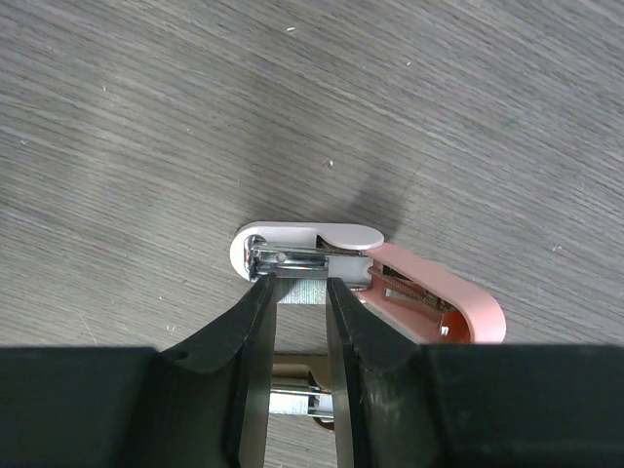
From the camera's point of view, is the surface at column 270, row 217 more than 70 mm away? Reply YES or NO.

YES

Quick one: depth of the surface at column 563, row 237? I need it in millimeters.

182 mm

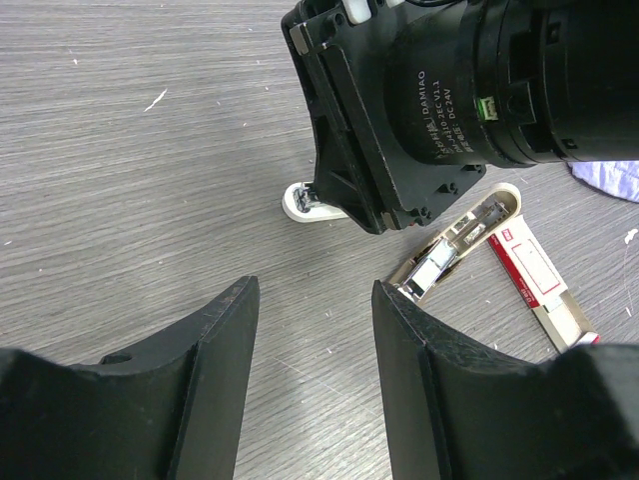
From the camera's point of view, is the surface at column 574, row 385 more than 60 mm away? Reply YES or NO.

NO

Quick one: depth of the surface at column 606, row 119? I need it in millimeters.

93 mm

